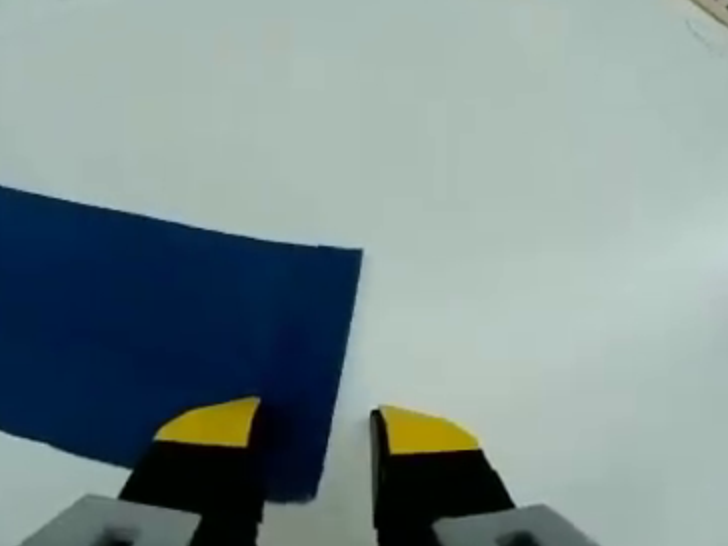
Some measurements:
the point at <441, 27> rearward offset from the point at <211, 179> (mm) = 82
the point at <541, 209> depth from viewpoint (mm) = 183
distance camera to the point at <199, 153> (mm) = 175
